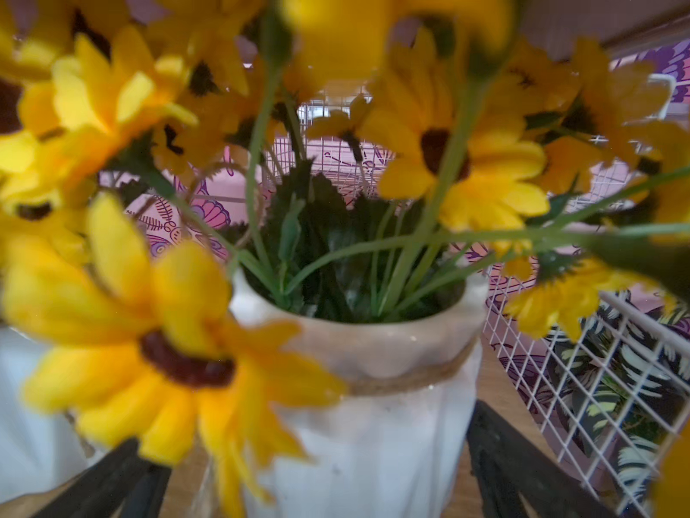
What is the distance between the camera and point 31,358?
A) 4 cm
B) 1 cm
C) 2 cm
D) 8 cm
D
Let me check the distance from point 108,480 to point 31,358.
A) 5 cm
B) 11 cm
A
Estimate the real-world distance between point 156,465 and point 544,461.
A) 5 cm
B) 10 cm
C) 2 cm
D) 22 cm
B
How far does the camera sit from point 39,449?
A) 15 cm
B) 9 cm
C) 3 cm
D) 6 cm
B
Estimate the camera's range to point 8,402.
A) 8 cm
B) 4 cm
C) 6 cm
D) 3 cm
A
Is the separation between point 476,467 and the camera under 5 cm?
A) No
B) Yes
A
For this image, determine the depth of point 108,480.
A) 11 cm
B) 6 cm
B
